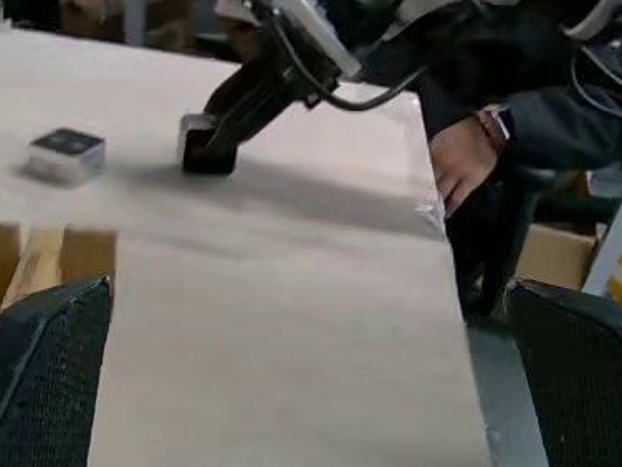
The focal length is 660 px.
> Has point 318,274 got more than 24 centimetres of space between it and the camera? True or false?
true
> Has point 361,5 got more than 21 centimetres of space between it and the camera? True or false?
true
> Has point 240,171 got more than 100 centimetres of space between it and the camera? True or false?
false
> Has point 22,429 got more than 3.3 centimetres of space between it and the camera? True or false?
true
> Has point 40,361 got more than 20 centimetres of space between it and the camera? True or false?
false
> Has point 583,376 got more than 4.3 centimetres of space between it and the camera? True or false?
true
